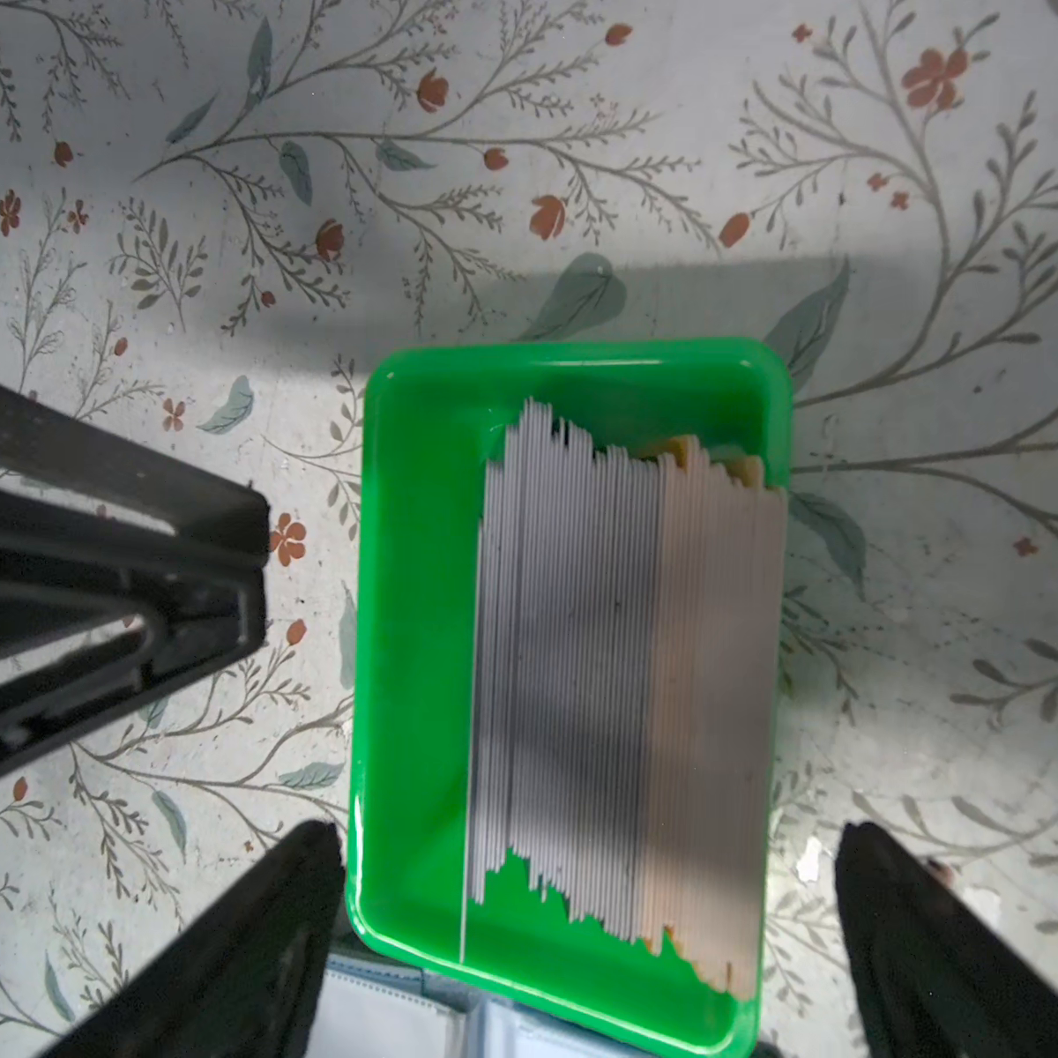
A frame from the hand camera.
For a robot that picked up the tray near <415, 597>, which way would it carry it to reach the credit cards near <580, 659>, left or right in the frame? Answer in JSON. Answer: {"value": "right"}
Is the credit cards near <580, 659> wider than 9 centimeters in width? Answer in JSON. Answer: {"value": false}
